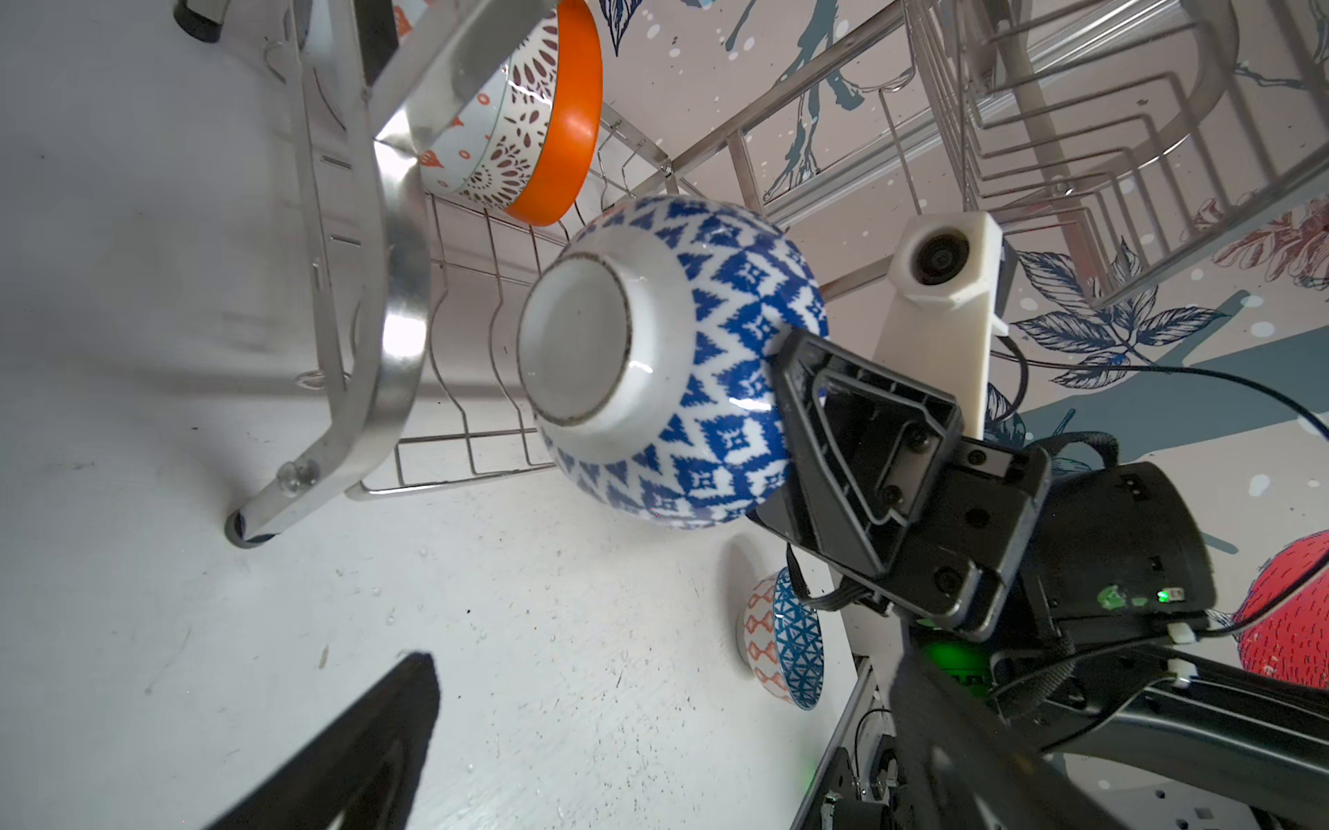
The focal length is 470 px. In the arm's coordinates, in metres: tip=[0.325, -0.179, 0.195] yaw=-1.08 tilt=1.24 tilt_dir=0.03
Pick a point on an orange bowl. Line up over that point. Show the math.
Orange bowl: at (568, 130)
Where the gripper would land: (297, 696)
Gap right in the picture ~ -0.011 m (measured parallel to the ground, though from here the point appears right of the landing spot)
Gap up in the picture ~ 0.215 m
Picture right, in the arm's axes = (cos(yaw), sin(yaw)) = (cos(-1.08), sin(-1.08)) = (0.471, -0.882)
Picture up, in the arm's axes = (-sin(yaw), cos(yaw)) = (0.882, 0.471)
Move = gap right * picture right + gap up * picture up = -0.011 * (0.471, -0.882) + 0.215 * (0.882, 0.471) = (0.184, 0.111) m
Goal = tip + move = (0.325, -0.179) + (0.184, 0.111) = (0.509, -0.068) m
Distance to move = sqrt(0.184**2 + 0.111**2) = 0.215 m
Lined up already (within 0.02 m)? 0.215 >= 0.02, so no
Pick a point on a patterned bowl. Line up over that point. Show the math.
Patterned bowl: at (495, 144)
Where the gripper would land: (297, 696)
Gap right in the picture ~ -0.032 m (measured parallel to the ground, though from here the point appears right of the landing spot)
Gap up in the picture ~ 0.199 m
Picture right, in the arm's axes = (cos(yaw), sin(yaw)) = (cos(-1.08), sin(-1.08)) = (0.471, -0.882)
Picture up, in the arm's axes = (-sin(yaw), cos(yaw)) = (0.882, 0.471)
Move = gap right * picture right + gap up * picture up = -0.032 * (0.471, -0.882) + 0.199 * (0.882, 0.471) = (0.160, 0.122) m
Goal = tip + move = (0.325, -0.179) + (0.160, 0.122) = (0.485, -0.057) m
Distance to move = sqrt(0.160**2 + 0.122**2) = 0.201 m
Lined up already (within 0.02 m)? 0.201 >= 0.02, so no
